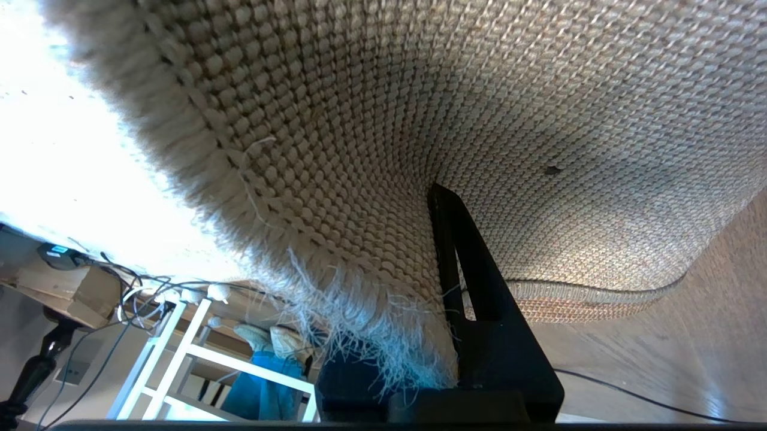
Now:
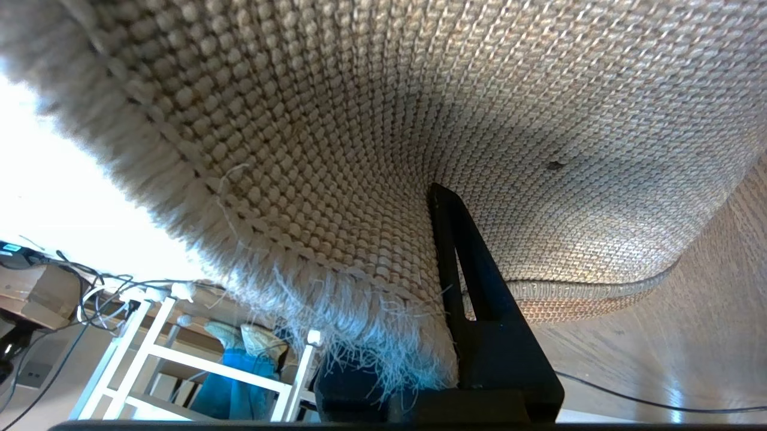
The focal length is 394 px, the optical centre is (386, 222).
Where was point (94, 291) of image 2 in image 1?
[133, 292]
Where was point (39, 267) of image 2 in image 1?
[84, 268]
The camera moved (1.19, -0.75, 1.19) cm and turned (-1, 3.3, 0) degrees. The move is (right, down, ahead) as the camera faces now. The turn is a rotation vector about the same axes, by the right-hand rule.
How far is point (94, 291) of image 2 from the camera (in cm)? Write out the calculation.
Same point in image 1: (133, 292)
Lens distortion: small
Without the rotation = (133, 292) rotated by (1, -3.3, 0) degrees = (101, 288)
Disparity in x = 101 - 94 = 7 px, too small to triangulate
Depth: about 108.3 cm
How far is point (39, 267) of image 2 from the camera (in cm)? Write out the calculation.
Same point in image 1: (84, 268)
Lens distortion: small
Without the rotation = (84, 268) rotated by (1, -3.3, 0) degrees = (47, 263)
Disparity in x = 47 - 39 = 8 px, too small to triangulate
Depth: about 102.9 cm
